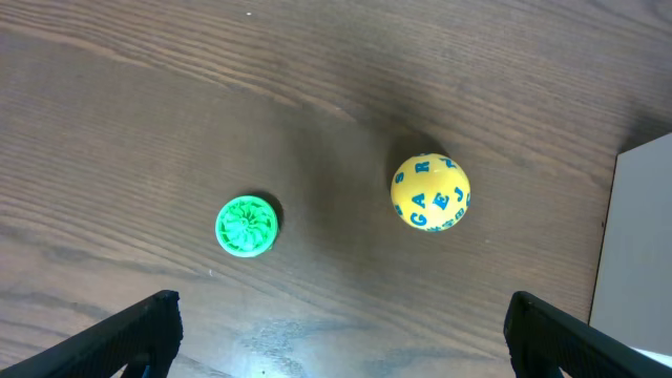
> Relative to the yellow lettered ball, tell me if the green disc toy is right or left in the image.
left
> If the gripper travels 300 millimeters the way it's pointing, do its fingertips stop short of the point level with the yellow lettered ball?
no
